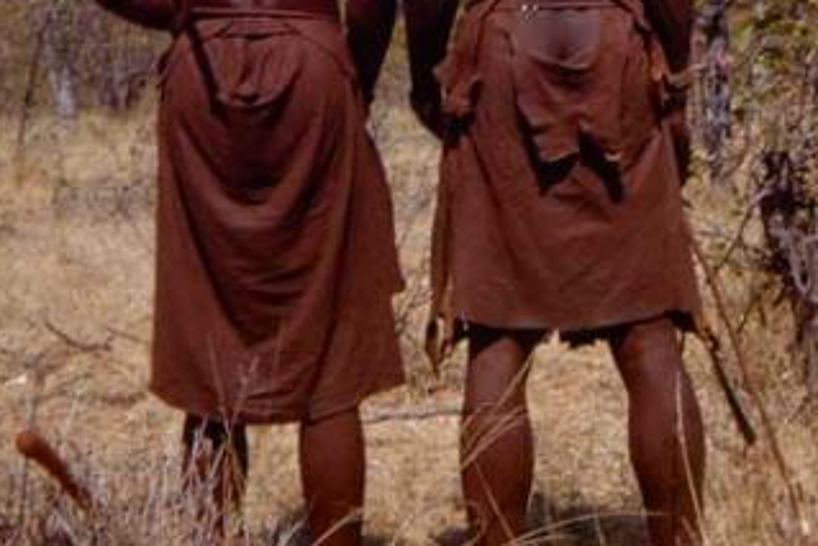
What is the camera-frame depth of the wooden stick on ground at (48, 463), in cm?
242.0
